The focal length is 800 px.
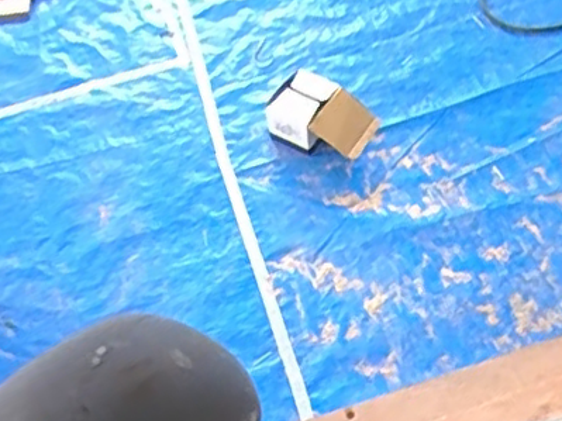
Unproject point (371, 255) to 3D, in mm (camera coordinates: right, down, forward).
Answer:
(179, 90, 1589)

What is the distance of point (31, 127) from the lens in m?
1.844

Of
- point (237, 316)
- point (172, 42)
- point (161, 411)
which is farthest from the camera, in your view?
point (172, 42)

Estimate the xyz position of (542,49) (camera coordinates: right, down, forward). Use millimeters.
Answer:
(604, -371, 1825)

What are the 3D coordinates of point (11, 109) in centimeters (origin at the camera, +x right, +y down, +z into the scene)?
(-62.3, -23.5, 191.0)

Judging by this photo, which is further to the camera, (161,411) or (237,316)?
(237,316)

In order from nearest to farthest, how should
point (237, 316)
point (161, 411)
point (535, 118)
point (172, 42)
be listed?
1. point (161, 411)
2. point (237, 316)
3. point (535, 118)
4. point (172, 42)

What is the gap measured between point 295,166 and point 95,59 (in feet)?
1.906

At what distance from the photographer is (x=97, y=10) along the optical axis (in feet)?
6.447

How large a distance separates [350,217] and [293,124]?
23.6 cm

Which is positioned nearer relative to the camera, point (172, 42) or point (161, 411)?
point (161, 411)

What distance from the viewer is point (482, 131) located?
173.0cm

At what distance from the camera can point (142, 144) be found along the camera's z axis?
1.788 metres

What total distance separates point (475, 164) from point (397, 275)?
31.9 cm

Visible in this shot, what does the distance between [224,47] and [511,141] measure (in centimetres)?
70.0

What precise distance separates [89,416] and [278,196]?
1.344 metres

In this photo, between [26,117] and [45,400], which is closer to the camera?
[45,400]

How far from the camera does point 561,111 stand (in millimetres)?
1733

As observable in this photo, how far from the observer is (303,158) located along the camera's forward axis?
5.689ft

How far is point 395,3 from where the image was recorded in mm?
1928

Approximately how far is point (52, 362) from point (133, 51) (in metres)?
1.611

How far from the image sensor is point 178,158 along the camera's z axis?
175.8cm

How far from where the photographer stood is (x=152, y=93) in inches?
73.04
